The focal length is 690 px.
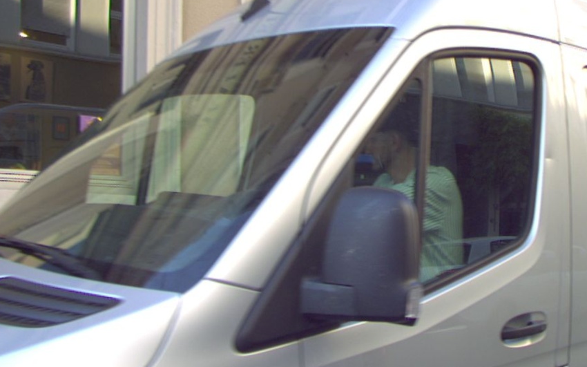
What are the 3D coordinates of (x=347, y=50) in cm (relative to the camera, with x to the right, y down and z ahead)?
(16, -36, 198)

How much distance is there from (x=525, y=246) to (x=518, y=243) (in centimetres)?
8

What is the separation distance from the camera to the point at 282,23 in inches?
89.4

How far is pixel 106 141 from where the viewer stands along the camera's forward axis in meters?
3.18

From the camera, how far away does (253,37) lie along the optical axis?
2.32 m

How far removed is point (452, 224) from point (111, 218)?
4.02 ft

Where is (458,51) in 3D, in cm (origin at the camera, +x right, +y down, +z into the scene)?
(49, -37, 201)

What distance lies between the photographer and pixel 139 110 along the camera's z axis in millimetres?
3236

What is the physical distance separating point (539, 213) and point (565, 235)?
0.13 meters

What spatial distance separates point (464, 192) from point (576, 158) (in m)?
0.41

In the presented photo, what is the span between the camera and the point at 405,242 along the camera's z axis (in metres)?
2.30

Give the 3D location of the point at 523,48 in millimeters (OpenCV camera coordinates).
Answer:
(746, -421, 2197)

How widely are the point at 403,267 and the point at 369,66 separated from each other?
0.75 meters

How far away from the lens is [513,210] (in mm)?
2325

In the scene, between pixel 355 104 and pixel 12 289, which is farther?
pixel 12 289

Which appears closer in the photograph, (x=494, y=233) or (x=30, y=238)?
(x=30, y=238)

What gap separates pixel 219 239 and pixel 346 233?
0.31 metres

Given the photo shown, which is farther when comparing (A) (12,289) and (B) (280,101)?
(A) (12,289)

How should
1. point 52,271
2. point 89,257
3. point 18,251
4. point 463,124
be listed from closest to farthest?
point 52,271
point 89,257
point 18,251
point 463,124

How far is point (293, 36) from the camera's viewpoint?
84.1 inches

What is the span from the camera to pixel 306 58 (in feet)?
6.12

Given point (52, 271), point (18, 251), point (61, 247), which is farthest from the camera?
point (18, 251)

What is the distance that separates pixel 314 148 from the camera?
65.9 inches
